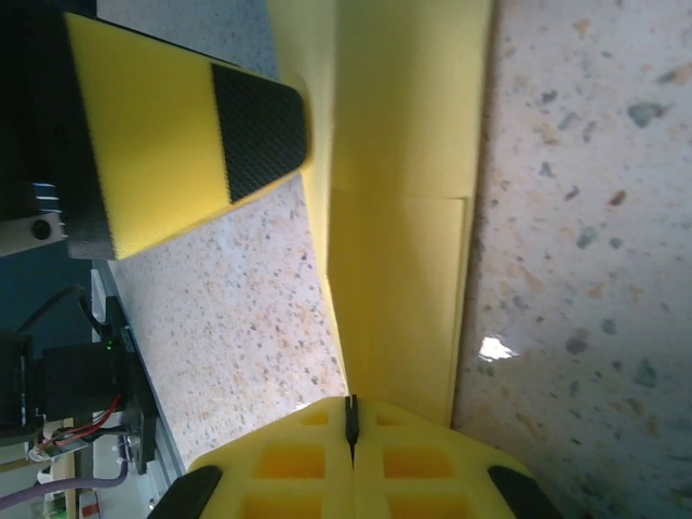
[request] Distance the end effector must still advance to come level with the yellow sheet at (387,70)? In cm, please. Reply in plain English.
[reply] About 3.0 centimeters.
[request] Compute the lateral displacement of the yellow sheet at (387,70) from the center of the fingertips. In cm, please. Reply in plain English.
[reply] Maybe 0.7 centimeters to the right.
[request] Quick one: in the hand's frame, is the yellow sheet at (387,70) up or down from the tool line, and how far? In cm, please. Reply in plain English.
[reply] Approximately 6.9 centimeters up.
